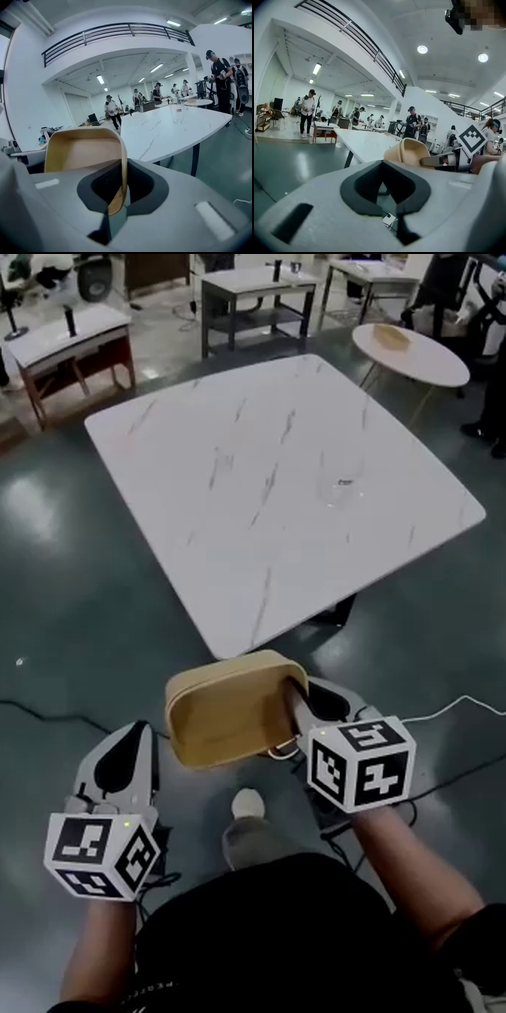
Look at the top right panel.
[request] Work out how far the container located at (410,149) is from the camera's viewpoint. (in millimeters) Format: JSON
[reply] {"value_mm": 221}
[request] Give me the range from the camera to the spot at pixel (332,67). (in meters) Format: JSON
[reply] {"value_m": 2.349}
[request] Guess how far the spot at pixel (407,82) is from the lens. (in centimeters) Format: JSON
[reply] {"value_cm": 627.7}
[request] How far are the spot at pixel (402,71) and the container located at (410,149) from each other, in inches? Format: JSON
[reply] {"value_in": 277.0}
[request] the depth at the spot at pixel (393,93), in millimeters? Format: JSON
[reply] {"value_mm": 3526}
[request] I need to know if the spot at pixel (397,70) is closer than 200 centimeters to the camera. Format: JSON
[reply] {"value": false}
